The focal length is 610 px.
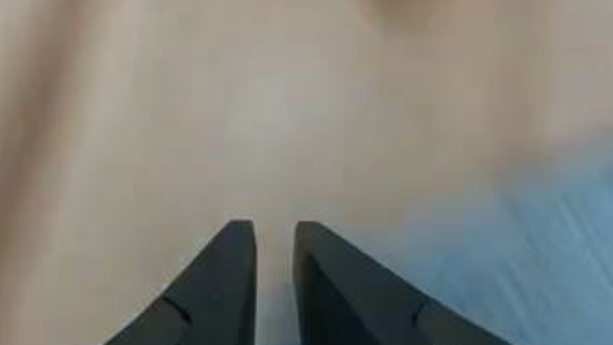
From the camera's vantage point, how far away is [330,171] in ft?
0.409

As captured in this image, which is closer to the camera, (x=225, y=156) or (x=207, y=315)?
(x=207, y=315)

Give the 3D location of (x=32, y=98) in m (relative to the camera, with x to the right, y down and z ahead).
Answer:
(-0.057, -0.015, 0.119)

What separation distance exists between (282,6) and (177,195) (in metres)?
0.046

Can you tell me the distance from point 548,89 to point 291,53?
55 millimetres

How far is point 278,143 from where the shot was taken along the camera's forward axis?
4.90 inches

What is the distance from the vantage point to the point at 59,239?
11.5 centimetres

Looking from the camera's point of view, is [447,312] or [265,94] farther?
[265,94]

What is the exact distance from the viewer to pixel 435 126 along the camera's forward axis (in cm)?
13.0

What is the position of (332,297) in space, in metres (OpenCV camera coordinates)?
(0.003, 0.016, 0.082)

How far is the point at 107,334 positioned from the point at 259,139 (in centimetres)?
4.9

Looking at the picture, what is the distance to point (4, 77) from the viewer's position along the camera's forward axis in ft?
0.391

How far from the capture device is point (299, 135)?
0.125 metres

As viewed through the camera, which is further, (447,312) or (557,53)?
(557,53)

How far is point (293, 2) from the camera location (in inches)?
5.13

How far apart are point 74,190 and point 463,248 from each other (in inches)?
3.09

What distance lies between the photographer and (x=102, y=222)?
11.7 centimetres

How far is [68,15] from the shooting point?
0.123 meters

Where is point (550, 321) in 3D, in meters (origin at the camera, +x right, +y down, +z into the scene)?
(0.047, 0.029, 0.126)

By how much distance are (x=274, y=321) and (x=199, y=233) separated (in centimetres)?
2.2
